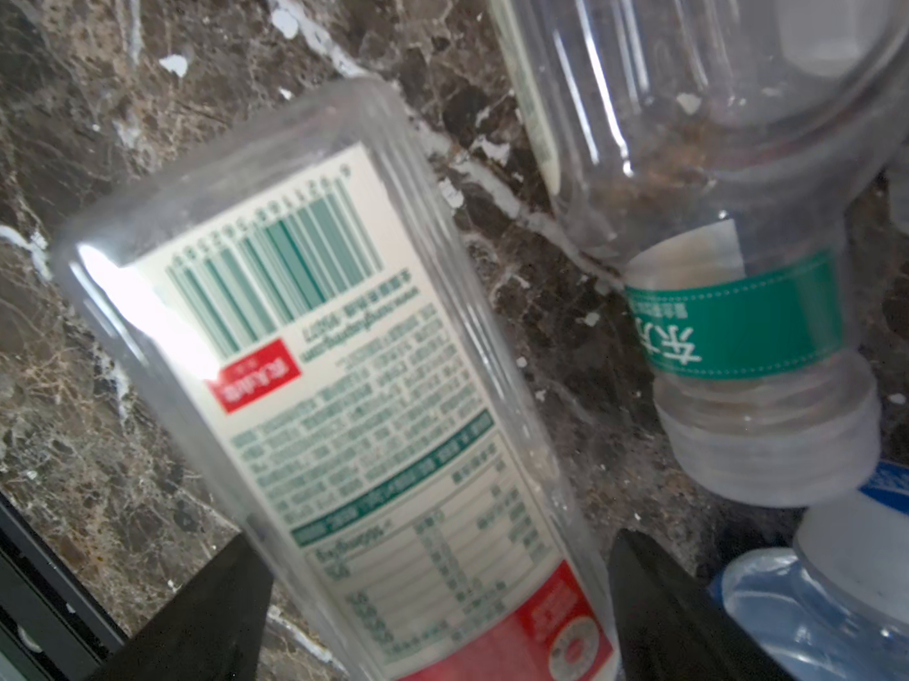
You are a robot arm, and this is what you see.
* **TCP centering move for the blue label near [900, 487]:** right: 104 millimetres, then up: 12 millimetres
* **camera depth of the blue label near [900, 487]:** 95 millimetres
